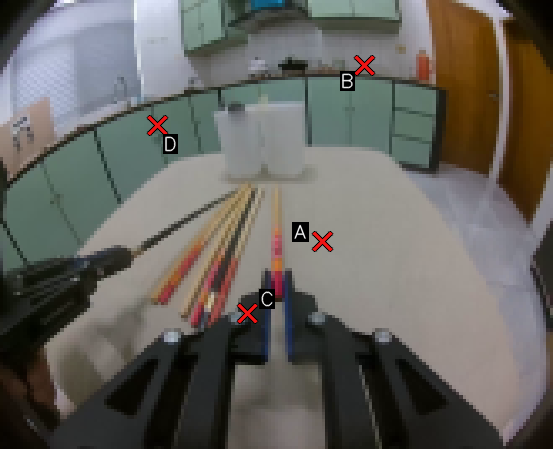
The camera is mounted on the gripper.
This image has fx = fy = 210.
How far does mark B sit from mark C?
2.372 m
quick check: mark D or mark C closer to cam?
Mark C
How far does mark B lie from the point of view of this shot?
1.541 m
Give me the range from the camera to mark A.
0.220 m
